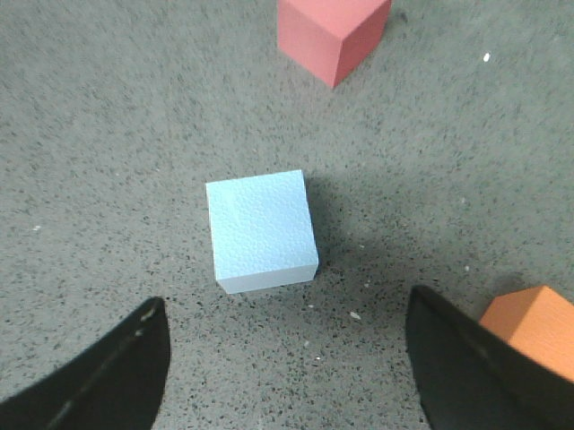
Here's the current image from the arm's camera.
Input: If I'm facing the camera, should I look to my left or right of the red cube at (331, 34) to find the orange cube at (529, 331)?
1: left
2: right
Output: 1
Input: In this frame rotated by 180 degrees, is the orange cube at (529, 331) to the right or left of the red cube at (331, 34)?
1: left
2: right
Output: 1
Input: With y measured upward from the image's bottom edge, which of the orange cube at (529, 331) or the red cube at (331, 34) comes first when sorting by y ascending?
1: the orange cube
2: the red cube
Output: 1
